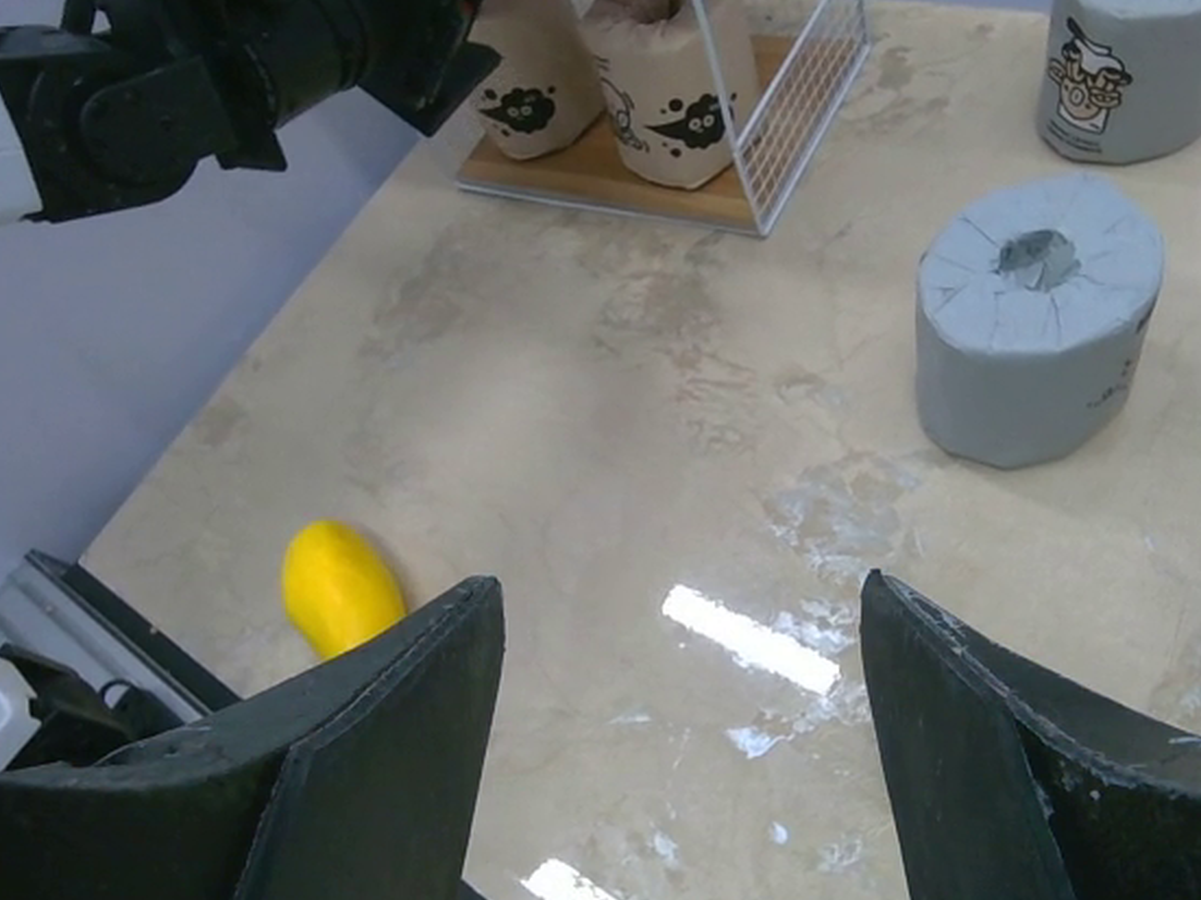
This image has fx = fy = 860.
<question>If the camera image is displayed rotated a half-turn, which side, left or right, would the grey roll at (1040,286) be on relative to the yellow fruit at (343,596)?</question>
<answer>left</answer>
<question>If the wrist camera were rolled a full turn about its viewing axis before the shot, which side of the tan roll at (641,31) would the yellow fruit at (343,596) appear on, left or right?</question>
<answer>left</answer>
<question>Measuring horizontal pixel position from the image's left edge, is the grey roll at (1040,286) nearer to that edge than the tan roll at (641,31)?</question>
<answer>no</answer>
